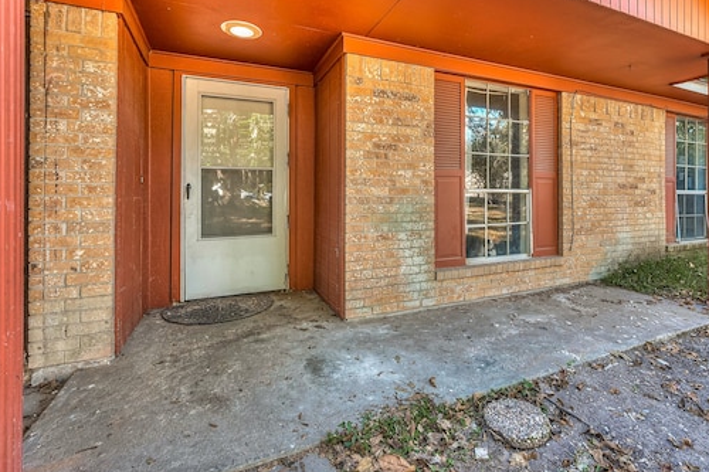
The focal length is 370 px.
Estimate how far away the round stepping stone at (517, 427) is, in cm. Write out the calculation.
Edges: (484, 406), (549, 439)
Real span ≈ 39.5 cm
Span in pixels = √((549 - 484)² + (439 - 406)²) = 73 px
Depth = focal length · real span / span in pixels = 370 · 39.5 / 73 = 200.2 cm
